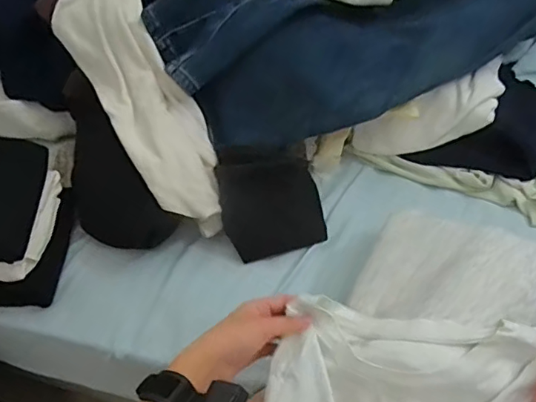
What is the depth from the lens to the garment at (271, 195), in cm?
69.0
